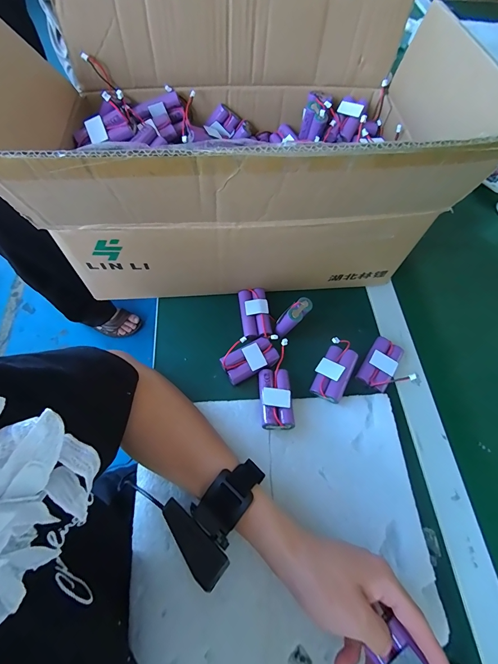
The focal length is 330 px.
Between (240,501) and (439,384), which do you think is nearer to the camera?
(240,501)

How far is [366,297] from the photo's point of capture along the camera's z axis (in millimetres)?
472

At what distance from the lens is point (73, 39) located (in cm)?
31.4

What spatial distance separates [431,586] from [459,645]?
0.137ft

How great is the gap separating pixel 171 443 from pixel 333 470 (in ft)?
0.576

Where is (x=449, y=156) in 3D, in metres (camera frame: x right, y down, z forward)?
(0.148, -0.132, 0.229)

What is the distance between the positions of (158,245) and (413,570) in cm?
39.6

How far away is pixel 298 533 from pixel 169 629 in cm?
14.0

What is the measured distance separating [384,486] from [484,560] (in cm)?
10.7

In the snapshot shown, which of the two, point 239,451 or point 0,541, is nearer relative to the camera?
point 0,541

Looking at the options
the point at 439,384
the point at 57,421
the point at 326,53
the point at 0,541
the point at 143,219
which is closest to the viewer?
the point at 0,541

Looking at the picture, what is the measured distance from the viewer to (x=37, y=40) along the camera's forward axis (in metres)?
0.574

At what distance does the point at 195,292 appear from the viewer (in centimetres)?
44.0

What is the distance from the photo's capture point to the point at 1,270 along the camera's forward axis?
4.085ft

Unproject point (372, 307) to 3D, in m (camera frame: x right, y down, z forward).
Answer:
(0.173, -0.042, 0.466)

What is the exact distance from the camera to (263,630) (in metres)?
0.323

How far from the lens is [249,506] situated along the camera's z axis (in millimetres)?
300

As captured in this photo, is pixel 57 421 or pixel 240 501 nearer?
pixel 57 421

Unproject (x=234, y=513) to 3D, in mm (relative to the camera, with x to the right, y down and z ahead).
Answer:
(-14, 146, 300)

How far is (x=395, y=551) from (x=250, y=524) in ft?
0.515

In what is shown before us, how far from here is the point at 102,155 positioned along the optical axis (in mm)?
192

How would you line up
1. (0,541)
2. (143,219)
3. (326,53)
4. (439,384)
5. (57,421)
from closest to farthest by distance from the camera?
(0,541) < (57,421) < (143,219) < (326,53) < (439,384)

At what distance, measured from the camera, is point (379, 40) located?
1.170ft
